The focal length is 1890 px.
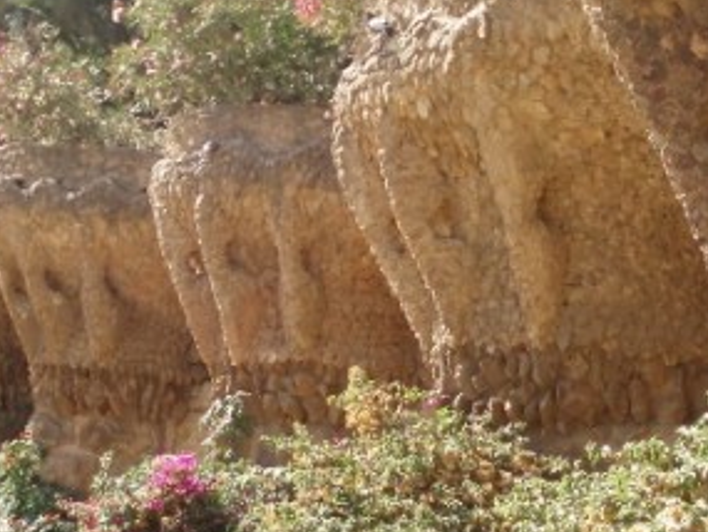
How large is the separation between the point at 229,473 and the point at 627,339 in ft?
10.2

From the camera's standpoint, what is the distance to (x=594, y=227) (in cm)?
787

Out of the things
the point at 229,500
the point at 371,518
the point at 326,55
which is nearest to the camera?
the point at 371,518

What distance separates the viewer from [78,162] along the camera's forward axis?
521 inches

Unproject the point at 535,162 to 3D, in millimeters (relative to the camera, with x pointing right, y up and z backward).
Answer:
(752, 426, -7841)

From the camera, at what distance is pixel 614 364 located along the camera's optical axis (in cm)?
794

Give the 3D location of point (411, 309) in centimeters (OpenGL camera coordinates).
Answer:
(28, -21, -909)

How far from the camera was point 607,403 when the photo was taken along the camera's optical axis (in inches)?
315

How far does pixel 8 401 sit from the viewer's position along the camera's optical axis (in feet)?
51.4

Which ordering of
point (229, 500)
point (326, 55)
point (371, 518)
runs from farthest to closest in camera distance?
point (326, 55) → point (229, 500) → point (371, 518)

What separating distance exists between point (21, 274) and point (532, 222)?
6.66 m

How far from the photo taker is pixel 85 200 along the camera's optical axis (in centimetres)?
1297

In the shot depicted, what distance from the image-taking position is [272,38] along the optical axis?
38.5 ft

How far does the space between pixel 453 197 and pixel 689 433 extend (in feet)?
10.7

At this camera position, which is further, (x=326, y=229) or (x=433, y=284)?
(x=326, y=229)

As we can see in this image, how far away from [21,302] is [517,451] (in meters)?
6.94

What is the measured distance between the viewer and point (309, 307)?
34.5 ft

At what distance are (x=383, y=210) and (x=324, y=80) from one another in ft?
9.42

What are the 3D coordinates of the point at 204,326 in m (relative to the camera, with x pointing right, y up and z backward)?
(-0.92, -0.38, -11.64)

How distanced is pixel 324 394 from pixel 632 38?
502cm

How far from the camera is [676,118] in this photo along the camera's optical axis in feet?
19.6

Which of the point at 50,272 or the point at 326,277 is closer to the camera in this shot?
the point at 326,277

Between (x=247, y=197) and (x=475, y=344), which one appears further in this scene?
(x=247, y=197)
